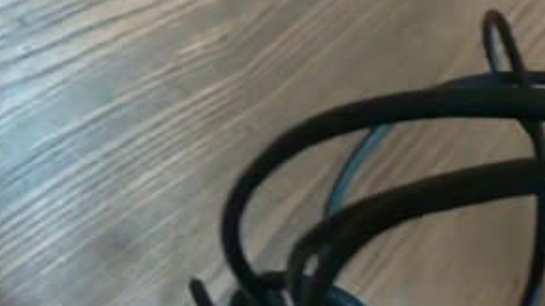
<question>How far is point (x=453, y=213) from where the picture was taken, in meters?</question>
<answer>0.388 meters</answer>
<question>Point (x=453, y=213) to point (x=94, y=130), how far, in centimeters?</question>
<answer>22.9 centimeters</answer>
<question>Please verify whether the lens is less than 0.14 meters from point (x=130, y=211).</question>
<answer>No</answer>
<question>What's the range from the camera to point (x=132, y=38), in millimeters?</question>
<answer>296 millimeters</answer>
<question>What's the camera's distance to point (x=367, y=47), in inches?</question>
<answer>14.4 inches</answer>
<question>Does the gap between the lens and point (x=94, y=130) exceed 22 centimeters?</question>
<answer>Yes</answer>
